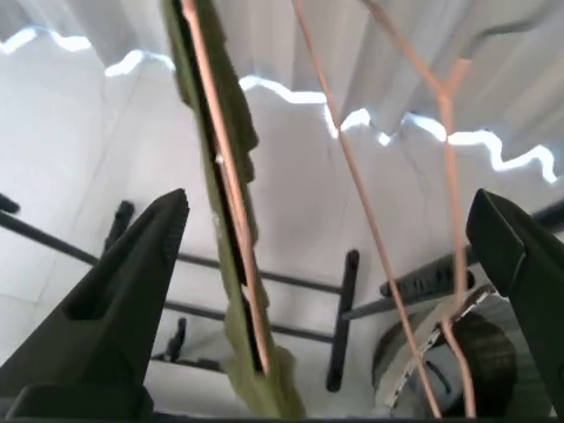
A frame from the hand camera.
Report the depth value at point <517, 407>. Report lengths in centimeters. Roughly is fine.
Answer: Roughly 86 cm.
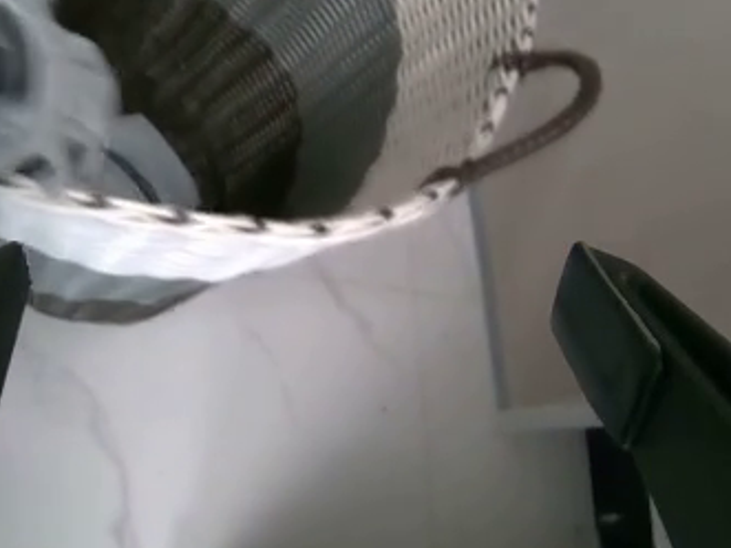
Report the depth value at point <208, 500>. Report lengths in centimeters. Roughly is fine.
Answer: Roughly 80 cm.
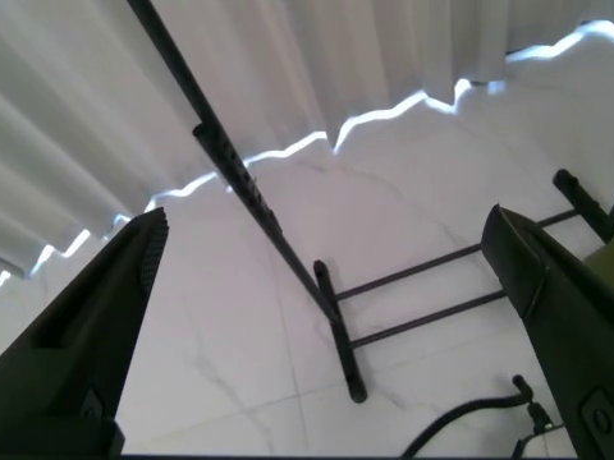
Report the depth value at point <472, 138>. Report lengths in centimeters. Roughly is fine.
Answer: Roughly 134 cm.
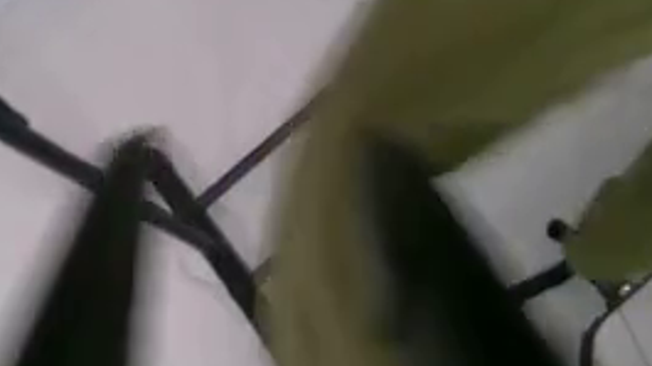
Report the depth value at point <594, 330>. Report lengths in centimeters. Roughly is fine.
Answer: Roughly 95 cm.
